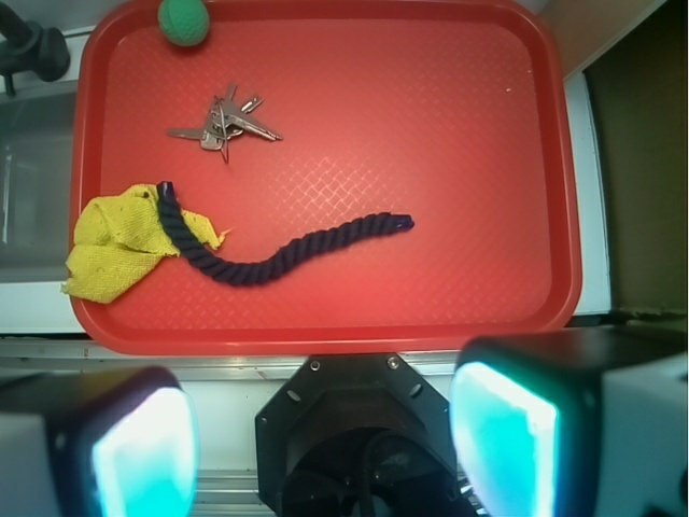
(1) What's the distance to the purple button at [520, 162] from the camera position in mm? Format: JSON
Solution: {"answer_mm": null}
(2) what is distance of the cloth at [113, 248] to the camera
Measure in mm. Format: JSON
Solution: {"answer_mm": 264}
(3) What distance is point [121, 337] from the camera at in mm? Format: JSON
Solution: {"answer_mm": 267}
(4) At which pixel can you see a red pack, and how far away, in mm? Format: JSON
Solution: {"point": null, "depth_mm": null}
